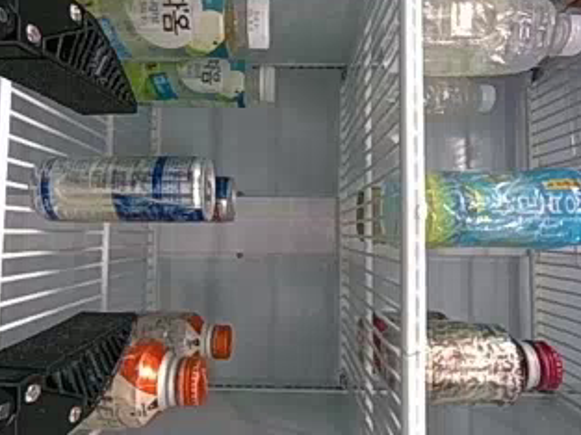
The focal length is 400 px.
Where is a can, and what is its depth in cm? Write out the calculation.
Position in the image: (132, 188)
Opposite edges: (123, 157), (123, 220)
Size in pixels = 220 - 157 = 63 px
Actual size ≈ 4.9 cm
Depth = focal length * actual size / size in pixels = 400 * 4.9 / 63 = 31.1 cm
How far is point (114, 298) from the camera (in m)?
0.526
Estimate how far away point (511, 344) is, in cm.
31.0
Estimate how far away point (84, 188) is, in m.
0.308
